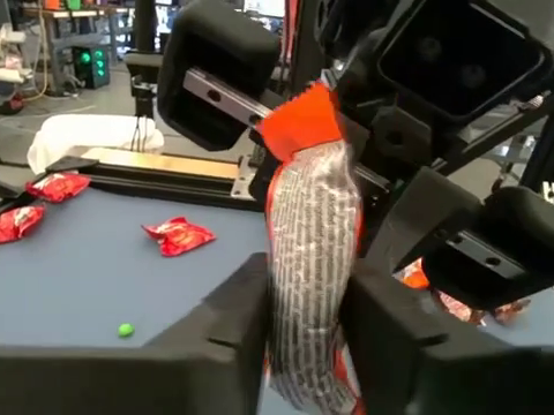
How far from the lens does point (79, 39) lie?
152.28 inches

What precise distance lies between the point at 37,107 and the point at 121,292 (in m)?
3.770

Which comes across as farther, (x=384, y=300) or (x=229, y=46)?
(x=229, y=46)

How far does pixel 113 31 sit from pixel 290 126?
17.118ft

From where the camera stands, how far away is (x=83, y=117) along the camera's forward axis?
155.3 cm

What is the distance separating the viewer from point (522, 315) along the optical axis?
43.4 centimetres

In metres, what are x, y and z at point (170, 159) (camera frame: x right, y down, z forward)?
(-0.204, -0.091, 0.709)

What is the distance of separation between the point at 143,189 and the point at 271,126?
0.515 metres

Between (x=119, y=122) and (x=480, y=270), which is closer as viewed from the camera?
(x=480, y=270)

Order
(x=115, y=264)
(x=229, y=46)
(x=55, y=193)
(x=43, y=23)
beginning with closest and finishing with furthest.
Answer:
(x=229, y=46)
(x=115, y=264)
(x=55, y=193)
(x=43, y=23)

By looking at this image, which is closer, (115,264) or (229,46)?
(229,46)

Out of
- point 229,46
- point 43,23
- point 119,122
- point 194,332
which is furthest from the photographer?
point 43,23

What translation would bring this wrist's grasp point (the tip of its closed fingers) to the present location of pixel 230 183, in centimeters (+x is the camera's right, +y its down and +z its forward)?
(-8.5, -5.9, 50.9)

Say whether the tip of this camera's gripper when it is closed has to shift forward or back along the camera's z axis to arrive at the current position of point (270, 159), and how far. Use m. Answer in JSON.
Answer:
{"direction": "forward", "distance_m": 0.039}

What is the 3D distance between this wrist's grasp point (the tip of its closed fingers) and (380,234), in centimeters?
3.9

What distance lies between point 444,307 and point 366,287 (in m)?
0.384

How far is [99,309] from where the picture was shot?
366 mm

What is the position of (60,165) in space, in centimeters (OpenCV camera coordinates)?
(-35.4, -6.9, 60.0)

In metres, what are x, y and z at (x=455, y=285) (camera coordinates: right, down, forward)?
(0.085, 0.037, 0.180)

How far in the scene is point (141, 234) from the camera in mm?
487

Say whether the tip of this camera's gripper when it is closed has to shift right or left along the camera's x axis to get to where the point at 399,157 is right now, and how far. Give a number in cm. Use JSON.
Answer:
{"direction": "right", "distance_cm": 4.2}

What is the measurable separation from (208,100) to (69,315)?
0.996 feet

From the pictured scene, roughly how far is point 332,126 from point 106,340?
325 mm

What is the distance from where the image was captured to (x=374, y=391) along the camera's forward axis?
0.081 meters

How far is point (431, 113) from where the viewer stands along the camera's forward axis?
14.8cm

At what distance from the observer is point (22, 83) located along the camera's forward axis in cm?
245.8

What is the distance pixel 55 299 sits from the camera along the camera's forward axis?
370mm
